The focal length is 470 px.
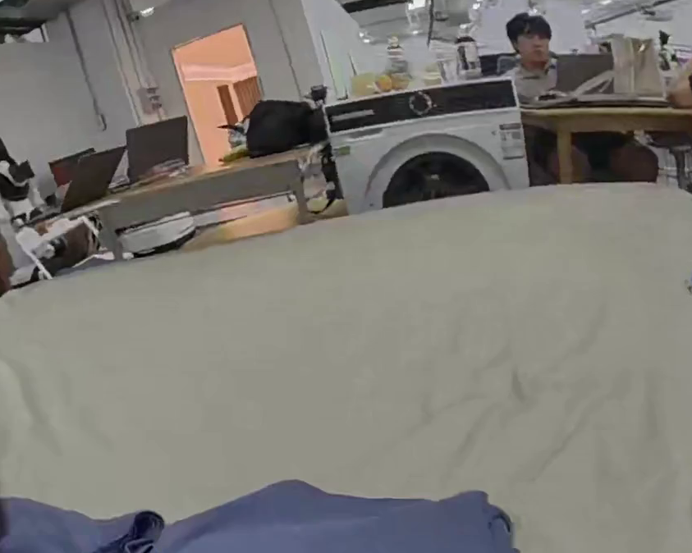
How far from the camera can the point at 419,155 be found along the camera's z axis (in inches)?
56.22

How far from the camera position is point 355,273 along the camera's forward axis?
2.383 feet

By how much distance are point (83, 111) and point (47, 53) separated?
3.316 ft

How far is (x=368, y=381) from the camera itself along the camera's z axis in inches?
16.67

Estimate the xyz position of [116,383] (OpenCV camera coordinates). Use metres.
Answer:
(-0.280, 0.124, 0.512)

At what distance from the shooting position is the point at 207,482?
1.055 ft

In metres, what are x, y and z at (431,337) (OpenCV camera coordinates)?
(0.090, 0.062, 0.483)

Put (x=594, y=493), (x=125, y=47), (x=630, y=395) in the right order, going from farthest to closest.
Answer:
(x=125, y=47) > (x=630, y=395) > (x=594, y=493)

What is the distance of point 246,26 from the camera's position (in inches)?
229.05

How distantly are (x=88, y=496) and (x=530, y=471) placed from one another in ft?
1.154

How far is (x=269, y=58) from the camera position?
5973mm

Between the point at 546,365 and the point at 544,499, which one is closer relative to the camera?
the point at 544,499

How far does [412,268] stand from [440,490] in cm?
44.1

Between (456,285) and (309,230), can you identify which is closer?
(456,285)

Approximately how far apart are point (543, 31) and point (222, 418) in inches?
93.17

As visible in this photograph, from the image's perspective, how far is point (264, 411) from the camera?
405 mm

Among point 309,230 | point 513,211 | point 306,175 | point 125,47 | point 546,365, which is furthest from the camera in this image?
point 125,47

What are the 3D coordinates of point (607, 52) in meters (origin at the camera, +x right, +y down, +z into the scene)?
(0.946, -0.843, 1.439)

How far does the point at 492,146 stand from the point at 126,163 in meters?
1.240

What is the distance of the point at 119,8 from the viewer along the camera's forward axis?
546.4 centimetres

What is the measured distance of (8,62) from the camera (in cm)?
447.0

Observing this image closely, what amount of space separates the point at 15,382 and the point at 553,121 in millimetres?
1489

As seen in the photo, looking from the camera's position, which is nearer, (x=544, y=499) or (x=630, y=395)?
(x=544, y=499)
